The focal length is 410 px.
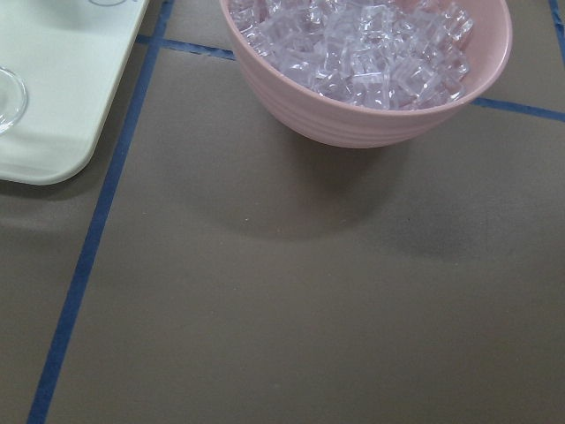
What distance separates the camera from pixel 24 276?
0.266 meters

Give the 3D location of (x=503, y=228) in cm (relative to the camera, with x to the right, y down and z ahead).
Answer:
(17.6, 1.1, 32.8)

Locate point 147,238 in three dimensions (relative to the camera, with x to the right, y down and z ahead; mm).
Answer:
(-94, 17, 287)

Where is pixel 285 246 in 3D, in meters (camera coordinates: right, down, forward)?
(0.002, 0.023, 0.298)

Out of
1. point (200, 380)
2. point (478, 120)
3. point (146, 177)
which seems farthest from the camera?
point (478, 120)

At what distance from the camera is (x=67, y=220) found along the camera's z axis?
28.4cm

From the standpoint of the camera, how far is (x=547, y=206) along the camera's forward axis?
34.2 cm

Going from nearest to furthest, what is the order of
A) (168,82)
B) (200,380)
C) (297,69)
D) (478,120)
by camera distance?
(200,380) < (297,69) < (168,82) < (478,120)

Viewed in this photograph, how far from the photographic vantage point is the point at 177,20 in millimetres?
369

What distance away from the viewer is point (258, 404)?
0.255m

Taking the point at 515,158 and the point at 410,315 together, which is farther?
the point at 515,158

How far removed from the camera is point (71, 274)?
27.0cm

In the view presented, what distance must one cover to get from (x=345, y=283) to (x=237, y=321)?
0.080 m

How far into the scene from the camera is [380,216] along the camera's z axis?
1.042ft

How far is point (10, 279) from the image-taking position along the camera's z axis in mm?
264

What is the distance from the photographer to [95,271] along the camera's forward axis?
0.896ft

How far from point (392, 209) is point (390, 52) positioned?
11.7 centimetres

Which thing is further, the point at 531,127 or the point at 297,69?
the point at 531,127

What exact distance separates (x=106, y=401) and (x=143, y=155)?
0.560 ft

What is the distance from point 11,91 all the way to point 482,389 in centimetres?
40.7

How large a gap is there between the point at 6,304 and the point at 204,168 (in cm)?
15.7

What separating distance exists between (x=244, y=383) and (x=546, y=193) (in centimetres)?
29.1

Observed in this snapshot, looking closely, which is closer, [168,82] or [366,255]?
[366,255]
